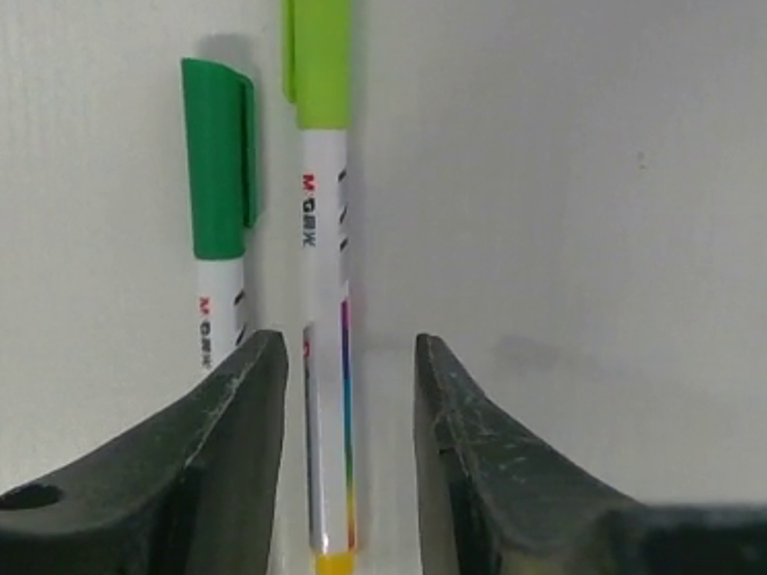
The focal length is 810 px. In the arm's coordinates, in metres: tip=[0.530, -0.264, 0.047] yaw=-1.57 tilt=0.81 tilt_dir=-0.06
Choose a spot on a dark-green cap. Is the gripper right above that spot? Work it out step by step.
Dark-green cap: at (215, 155)
Where the gripper would land: (382, 329)
Error right in the picture ≈ -0.035 m
Error up in the picture ≈ 0.038 m
Picture right, in the arm's axes = (cos(yaw), sin(yaw)) = (cos(-1.57), sin(-1.57)) = (0.001, -1.000)
Picture up, in the arm's axes = (-sin(yaw), cos(yaw)) = (1.000, 0.001)
Move = error right × picture right + error up × picture up = -0.035 × (0.001, -1.000) + 0.038 × (1.000, 0.001) = (0.038, 0.035) m
Target = tip + move = (0.530, -0.264) + (0.038, 0.035) = (0.568, -0.229) m
Length of the move = √(0.038² + 0.035²) = 0.052 m
Lined up (within 0.02 m)? 0.052 ≥ 0.02, so no
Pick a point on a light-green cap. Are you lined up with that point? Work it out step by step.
Light-green cap: at (318, 1)
Where the gripper would land: (382, 329)
Error right in the picture ≈ -0.014 m
Error up in the picture ≈ 0.070 m
Picture right, in the arm's axes = (cos(yaw), sin(yaw)) = (cos(-1.57), sin(-1.57)) = (0.001, -1.000)
Picture up, in the arm's axes = (-sin(yaw), cos(yaw)) = (1.000, 0.001)
Move = error right × picture right + error up × picture up = -0.014 × (0.001, -1.000) + 0.070 × (1.000, 0.001) = (0.070, 0.014) m
Target = tip + move = (0.530, -0.264) + (0.070, 0.014) = (0.600, -0.250) m
Length of the move = √(0.070² + 0.014²) = 0.071 m
Lined up (within 0.02 m)? 0.071 ≥ 0.02, so no
